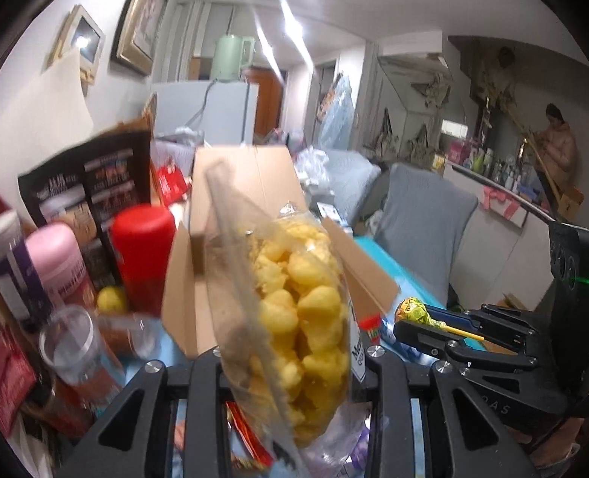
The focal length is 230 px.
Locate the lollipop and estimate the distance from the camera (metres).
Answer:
(413, 312), 0.147 metres

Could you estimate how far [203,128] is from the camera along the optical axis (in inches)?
35.59

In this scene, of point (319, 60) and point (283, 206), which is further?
point (319, 60)

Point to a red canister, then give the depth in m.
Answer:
(142,252), 0.252 m

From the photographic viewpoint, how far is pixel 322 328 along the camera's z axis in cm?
6.4

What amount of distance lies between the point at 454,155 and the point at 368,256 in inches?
68.41

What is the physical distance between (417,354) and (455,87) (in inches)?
120.16

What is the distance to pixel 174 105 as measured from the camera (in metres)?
0.795

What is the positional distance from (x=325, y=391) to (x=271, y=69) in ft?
13.934

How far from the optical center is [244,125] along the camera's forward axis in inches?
38.71

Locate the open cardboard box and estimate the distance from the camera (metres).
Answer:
[240, 180], 0.459 metres

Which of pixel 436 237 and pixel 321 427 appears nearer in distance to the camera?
pixel 321 427

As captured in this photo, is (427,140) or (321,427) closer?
(321,427)

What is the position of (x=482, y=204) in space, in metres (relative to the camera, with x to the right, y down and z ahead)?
(1.277, -0.252, 1.176)

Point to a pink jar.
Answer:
[59,267]

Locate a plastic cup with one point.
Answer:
(75,346)

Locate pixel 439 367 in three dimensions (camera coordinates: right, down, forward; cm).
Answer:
(5.5, 4.8, 6.5)

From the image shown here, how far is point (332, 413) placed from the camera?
6.3 cm

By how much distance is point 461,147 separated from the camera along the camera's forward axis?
4.440 feet

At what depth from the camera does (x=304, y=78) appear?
281.0cm

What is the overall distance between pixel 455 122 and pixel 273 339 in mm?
3026

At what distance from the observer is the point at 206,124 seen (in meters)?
0.903
